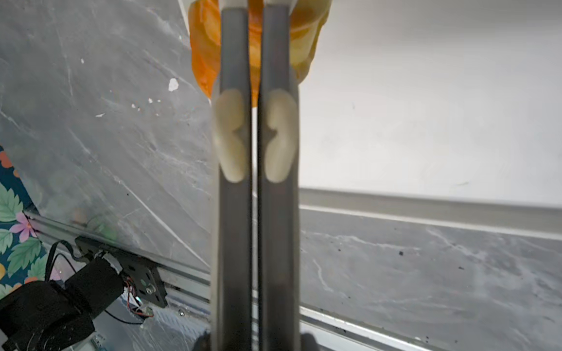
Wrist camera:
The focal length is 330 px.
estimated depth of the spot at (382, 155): 7.4 in
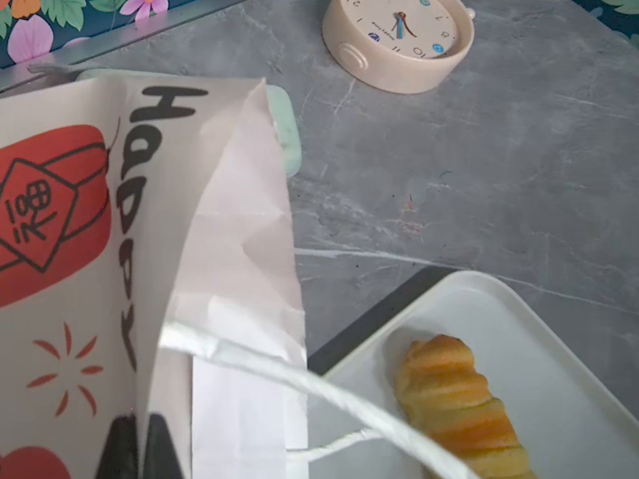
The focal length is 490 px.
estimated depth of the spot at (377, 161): 17.1 in
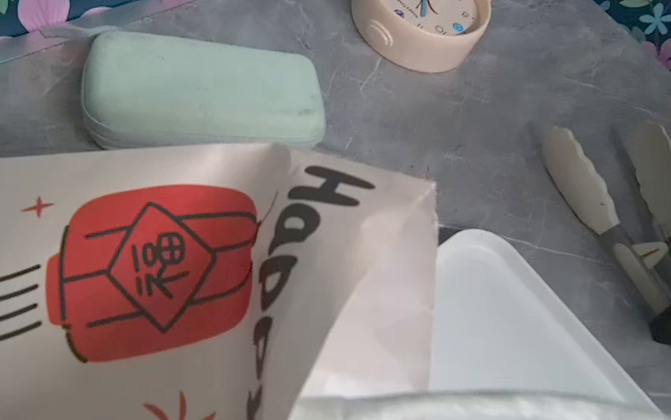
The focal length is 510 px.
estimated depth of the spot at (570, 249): 17.6 in
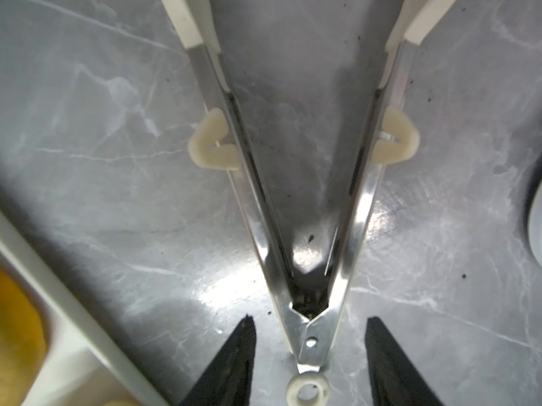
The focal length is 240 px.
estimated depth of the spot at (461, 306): 4.8 in
